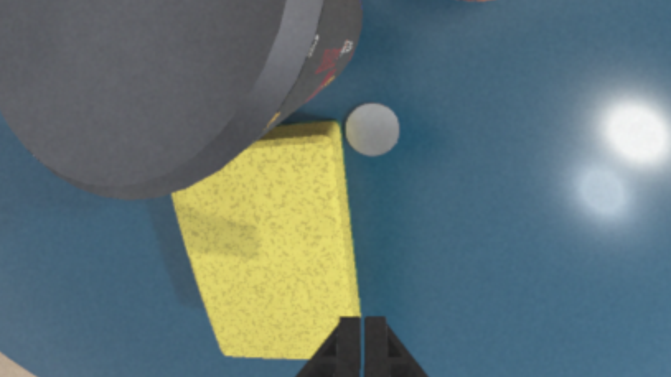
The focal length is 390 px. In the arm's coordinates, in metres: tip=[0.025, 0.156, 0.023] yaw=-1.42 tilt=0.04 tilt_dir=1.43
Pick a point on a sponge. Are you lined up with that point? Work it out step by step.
Sponge: at (274, 242)
Spot straight below the gripper: (370, 218)
Error right in the image ≈ -0.035 m
Error up in the image ≈ 0.005 m (as if seen from straight overhead; perspective puts the point's pixel below the landing spot)
Image right, in the arm's axes = (cos(yaw), sin(yaw)) = (cos(-1.42), sin(-1.42)) = (0.150, -0.989)
Image up, in the arm's axes = (-sin(yaw), cos(yaw)) = (0.989, 0.150)
Move = error right × image right + error up × image up = -0.035 × (0.150, -0.989) + 0.005 × (0.989, 0.150) = (0.000, 0.035) m
New position = tip + move = (0.025, 0.156) + (0.000, 0.035) = (0.025, 0.191) m
Length of the move = √(0.000² + 0.035²) = 0.035 m
Lined up (within 0.02 m)? 0.035 ≥ 0.02, so no
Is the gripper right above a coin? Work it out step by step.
Coin: at (371, 129)
Spot straight below the gripper: (370, 218)
Error right in the image ≈ 0.000 m
Error up in the image ≈ 0.041 m
Image right, in the arm's axes = (cos(yaw), sin(yaw)) = (cos(-1.42), sin(-1.42)) = (0.150, -0.989)
Image up, in the arm's axes = (-sin(yaw), cos(yaw)) = (0.989, 0.150)
Move = error right × image right + error up × image up = 0.000 × (0.150, -0.989) + 0.041 × (0.989, 0.150) = (0.041, 0.006) m
New position = tip + move = (0.025, 0.156) + (0.041, 0.006) = (0.066, 0.162) m
Length of the move = √(0.041² + 0.006²) = 0.041 m
Lined up (within 0.02 m)? 0.041 ≥ 0.02, so no
